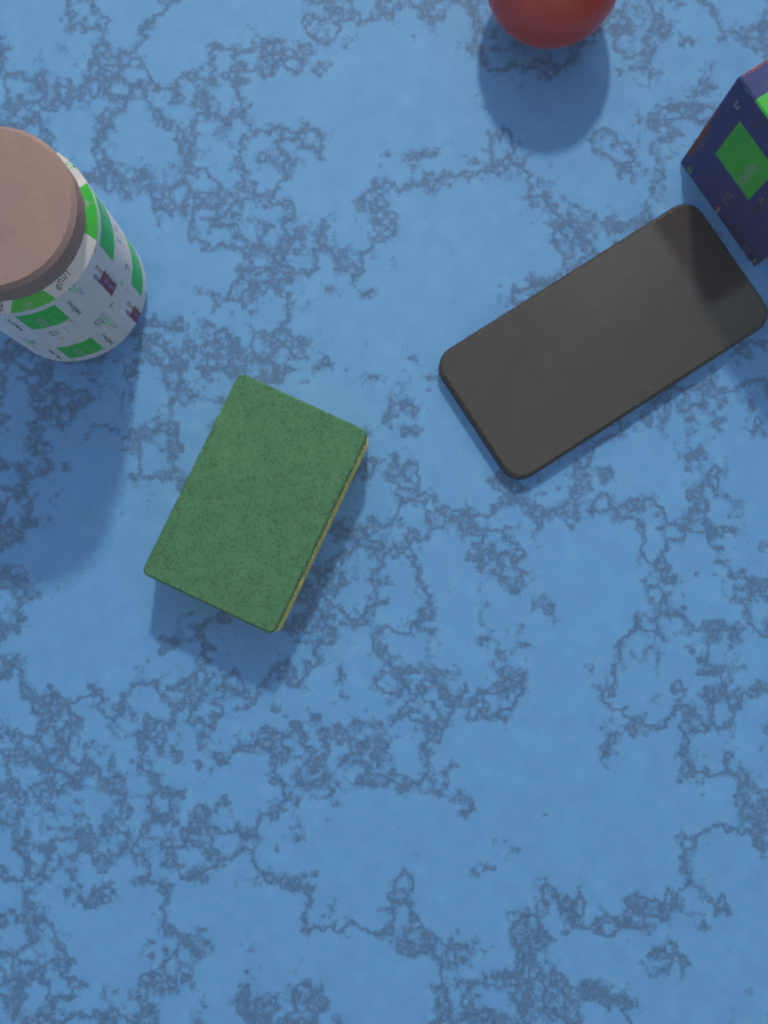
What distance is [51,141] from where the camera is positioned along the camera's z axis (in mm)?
493

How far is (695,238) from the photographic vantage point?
1.575ft

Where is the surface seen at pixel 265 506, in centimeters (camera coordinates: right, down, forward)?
(-5.7, -0.3, 44.8)

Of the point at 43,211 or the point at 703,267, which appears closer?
the point at 43,211

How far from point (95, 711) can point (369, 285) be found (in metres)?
0.259

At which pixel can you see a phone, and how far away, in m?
(602, 341), 0.475 m

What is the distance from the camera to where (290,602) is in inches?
17.77

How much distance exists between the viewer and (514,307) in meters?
0.478

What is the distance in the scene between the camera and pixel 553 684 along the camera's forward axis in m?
0.467

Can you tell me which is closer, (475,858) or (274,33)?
(475,858)

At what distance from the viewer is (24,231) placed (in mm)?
378

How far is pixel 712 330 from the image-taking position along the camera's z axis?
476mm

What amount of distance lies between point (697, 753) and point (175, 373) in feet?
1.076

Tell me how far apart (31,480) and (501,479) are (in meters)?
0.241

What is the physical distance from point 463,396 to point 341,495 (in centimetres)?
8.1

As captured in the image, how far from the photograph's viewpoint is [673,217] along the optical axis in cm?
48.1

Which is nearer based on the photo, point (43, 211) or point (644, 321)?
point (43, 211)

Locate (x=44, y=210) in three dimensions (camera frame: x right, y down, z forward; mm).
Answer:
(-139, -123, 379)
